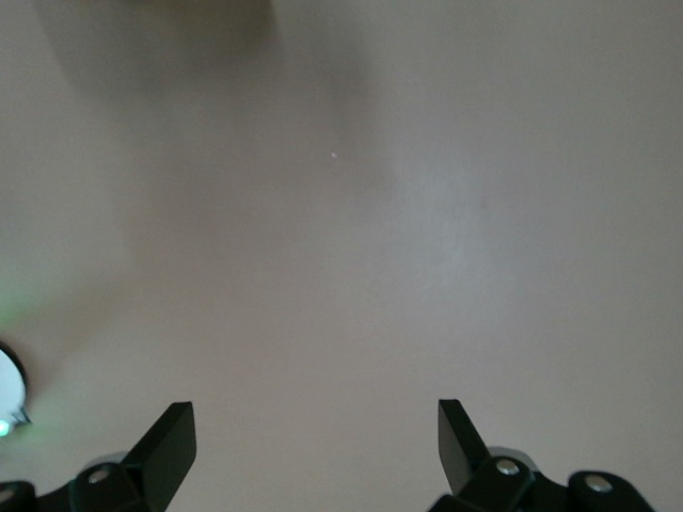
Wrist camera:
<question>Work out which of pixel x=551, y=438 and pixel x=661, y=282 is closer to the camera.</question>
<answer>Pixel x=661, y=282 is nearer.</answer>
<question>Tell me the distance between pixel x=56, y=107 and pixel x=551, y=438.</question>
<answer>roughly 29.3 in</answer>
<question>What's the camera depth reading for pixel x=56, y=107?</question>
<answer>About 18.9 in.</answer>
